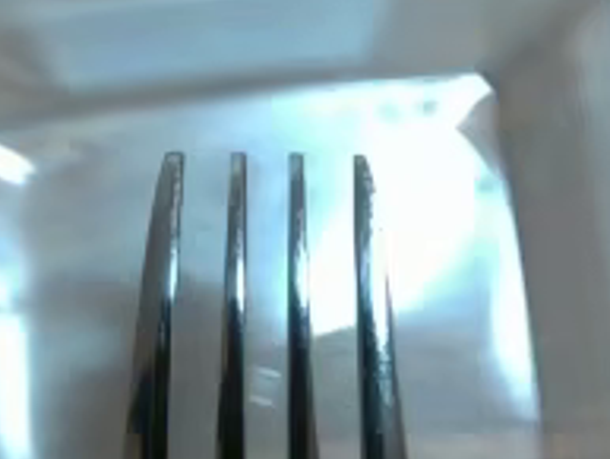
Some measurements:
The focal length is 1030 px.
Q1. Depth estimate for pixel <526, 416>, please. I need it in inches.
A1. 12.0

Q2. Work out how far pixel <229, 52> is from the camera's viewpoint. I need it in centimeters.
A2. 27.0

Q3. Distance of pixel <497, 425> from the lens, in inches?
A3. 12.0

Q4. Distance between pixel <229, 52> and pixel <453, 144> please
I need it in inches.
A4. 3.0

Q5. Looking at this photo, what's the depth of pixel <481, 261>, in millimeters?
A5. 307

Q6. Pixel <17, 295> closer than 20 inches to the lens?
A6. Yep

